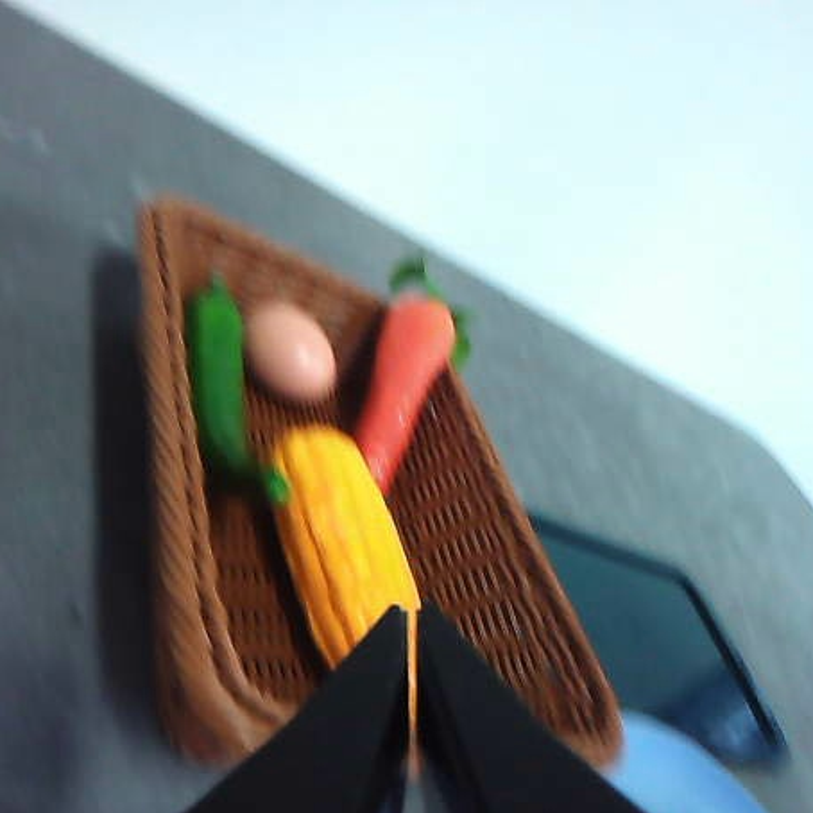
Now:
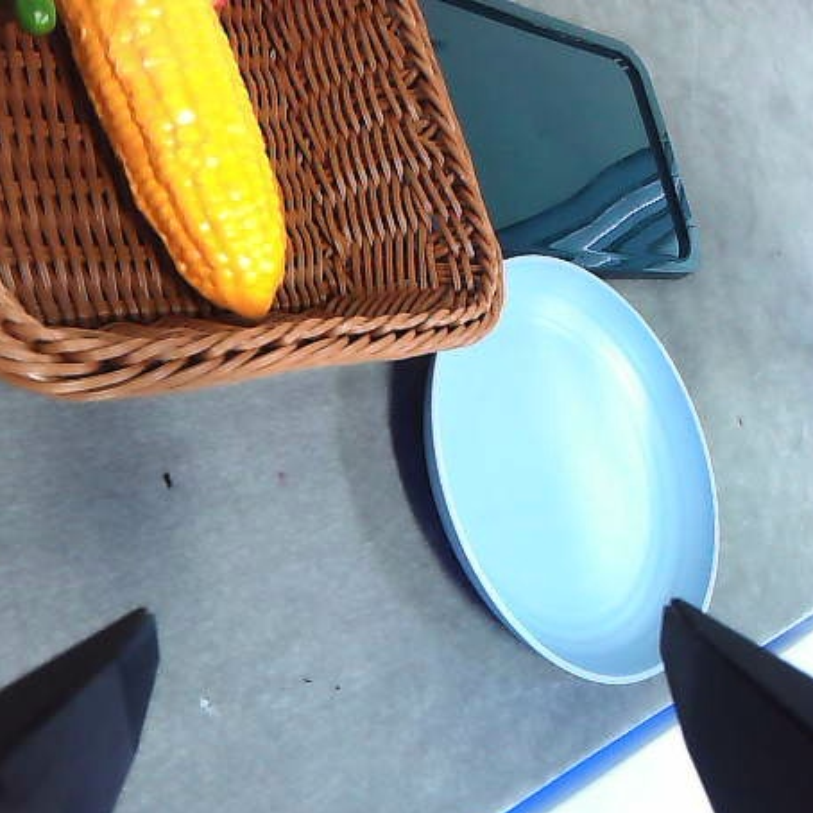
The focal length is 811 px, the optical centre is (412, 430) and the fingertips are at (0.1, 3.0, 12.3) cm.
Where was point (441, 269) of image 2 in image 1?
[561, 708]
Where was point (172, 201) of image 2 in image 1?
[345, 628]
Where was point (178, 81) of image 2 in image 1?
[359, 543]
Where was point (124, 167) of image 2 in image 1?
[307, 606]
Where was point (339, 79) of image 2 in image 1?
[461, 562]
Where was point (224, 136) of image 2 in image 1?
[390, 582]
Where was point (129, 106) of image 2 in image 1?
[321, 560]
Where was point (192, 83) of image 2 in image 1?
[370, 544]
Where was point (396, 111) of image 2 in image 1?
[511, 583]
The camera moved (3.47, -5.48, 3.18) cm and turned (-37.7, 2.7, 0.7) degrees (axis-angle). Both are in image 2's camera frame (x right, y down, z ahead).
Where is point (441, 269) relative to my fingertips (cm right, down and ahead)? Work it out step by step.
In image 1: (561, 708)
Lens distortion: small
With the camera's turn undone = (561, 708) rotated by (37.7, -2.7, -0.7) degrees = (520, 152)
Disparity in y = 152 − 269 = -117 px
Pixels from centre = 152 − 430 = -278 px
Depth = (focal length × move down − pixels from centre × move ahead) / disparity = (811 × (-5.48) − (-278) × 3.18) / (-117) = (-4444.28 − (-884.04)) / (-117) = -3560.24 / (-117) = 30.4 cm
Right of the camera = (x − centre x) × depth / focal length = (441 − 412) × 30.4 / 811 = 1.1 cm
Down from the camera = (y − centre y) × depth / focal length = (269 − 430) × 30.4 / 811 = -6.0 cm
Offset = (right, down, depth) − fingertips = (1.1, -6.0, 30.4) − (0.1, 3.0, 12.3) = (1.0, -9.0, 18.1) cm
Between the fingers? no
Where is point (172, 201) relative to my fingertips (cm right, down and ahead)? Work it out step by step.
In image 1: (345, 628)
Lens distortion: small
With the camera's turn undone = (345, 628) rotated by (37.7, -2.7, -0.7) degrees = (298, 70)
Disparity in y = 70 − 201 = -131 px
Pixels from centre = 70 − 430 = -360 px
Depth = (focal length × move down − pixels from centre × move ahead) / disparity = (811 × (-5.48) − (-360) × 3.18) / (-131) = (-4444.28 − (-1144.8)) / (-131) = -3299.48 / (-131) = 25.2 cm
Right of the camera = (x − centre x) × depth / focal length = (172 − 412) × 25.2 / 811 = -7.5 cm
Down from the camera = (y − centre y) × depth / focal length = (201 − 430) × 25.2 / 811 = -7.1 cm
Offset = (right, down, depth) − fingertips = (-7.5, -7.1, 25.2) − (0.1, 3.0, 12.3) = (-7.6, -10.1, 12.9) cm
Between the fingers? no
